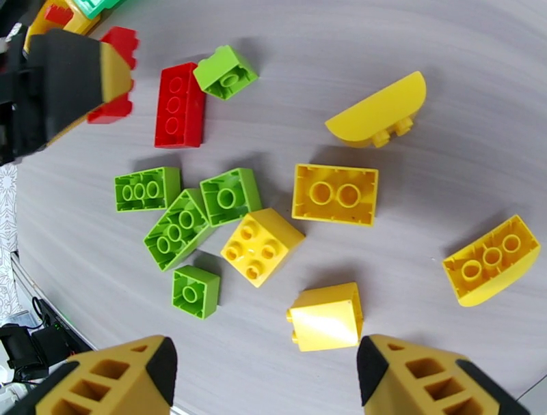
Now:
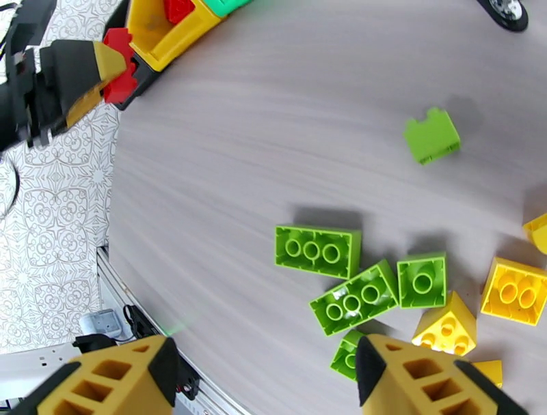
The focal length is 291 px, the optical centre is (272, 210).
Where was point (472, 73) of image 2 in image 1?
[274, 16]
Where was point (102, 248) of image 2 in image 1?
[15, 252]
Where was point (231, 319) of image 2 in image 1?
[104, 283]
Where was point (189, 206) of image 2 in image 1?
[67, 186]
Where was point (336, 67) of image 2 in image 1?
[166, 41]
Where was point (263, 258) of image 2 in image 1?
[117, 215]
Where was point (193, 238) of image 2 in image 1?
[71, 214]
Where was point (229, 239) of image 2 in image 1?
[93, 206]
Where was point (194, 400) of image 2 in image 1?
hidden
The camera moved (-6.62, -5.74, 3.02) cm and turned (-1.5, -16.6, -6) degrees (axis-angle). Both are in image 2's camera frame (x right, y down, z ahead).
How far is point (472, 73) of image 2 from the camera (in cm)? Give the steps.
In image 1: (274, 16)
Lens distortion: too large to triangulate
Depth ≈ 13.8 cm
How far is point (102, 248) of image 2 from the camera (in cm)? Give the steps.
In image 1: (15, 252)
Lens distortion: too large to triangulate
Depth ≈ 58.0 cm
